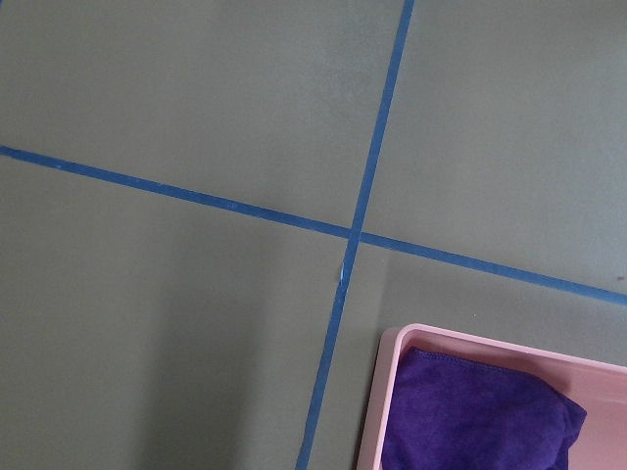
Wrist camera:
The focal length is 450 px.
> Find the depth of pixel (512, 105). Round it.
Looking through the camera, pixel (512, 105) is about 45 cm away.
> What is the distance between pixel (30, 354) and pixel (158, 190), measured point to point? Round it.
The actual distance between pixel (30, 354) and pixel (158, 190) is close to 19 cm.
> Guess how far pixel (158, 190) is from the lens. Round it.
Relative to the camera, pixel (158, 190) sits at a depth of 43 cm.
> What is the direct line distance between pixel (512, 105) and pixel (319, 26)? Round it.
The 3D distance between pixel (512, 105) and pixel (319, 26) comes to 21 cm.
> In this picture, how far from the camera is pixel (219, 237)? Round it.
The distance between the lens and pixel (219, 237) is 43 cm.
